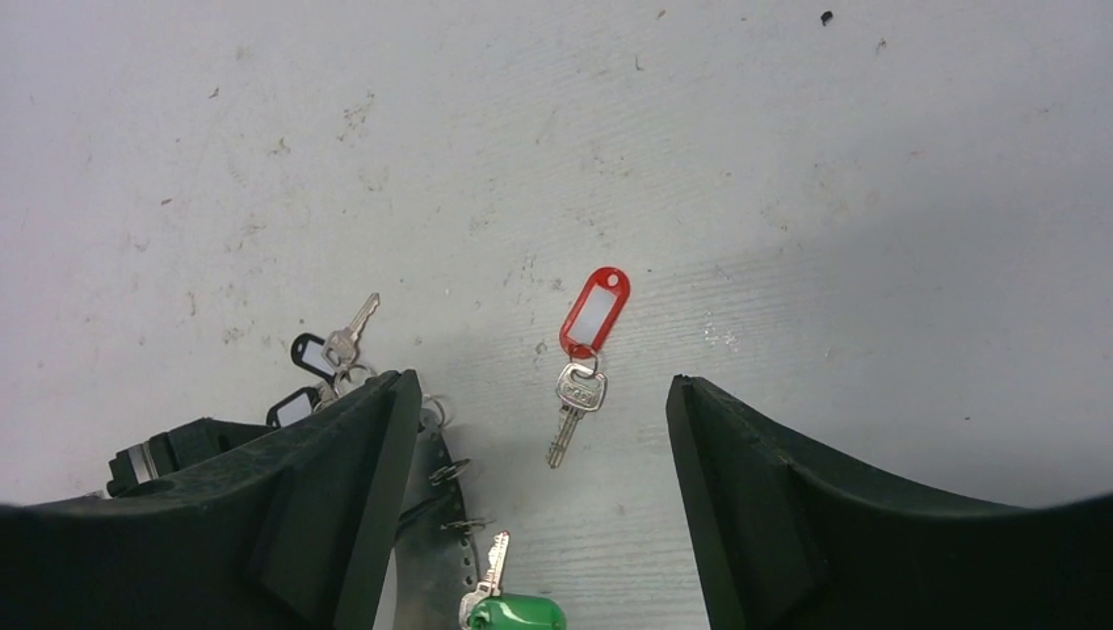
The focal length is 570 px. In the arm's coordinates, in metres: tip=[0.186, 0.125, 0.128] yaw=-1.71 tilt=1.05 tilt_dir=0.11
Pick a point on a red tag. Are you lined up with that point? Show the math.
Red tag: pixel (604, 294)
Going straight down, the gripper lands at: (656, 383)
Gap right in the image ≈ -0.024 m
Gap up in the image ≈ 0.044 m
Image right, in the arm's axes = (cos(yaw), sin(yaw)) = (cos(-1.71), sin(-1.71)) = (-0.139, -0.990)
Image up, in the arm's axes = (-sin(yaw), cos(yaw)) = (0.990, -0.139)
Move = gap right · image right + gap up · image up = -0.024 · (-0.139, -0.990) + 0.044 · (0.990, -0.139) = (0.047, 0.018) m
Goal = tip + move = (0.186, 0.125) + (0.047, 0.018) = (0.233, 0.143) m
Length of the move = √(0.047² + 0.018²) = 0.050 m
Lined up (within 0.02 m)? 0.050 ≥ 0.02, so no
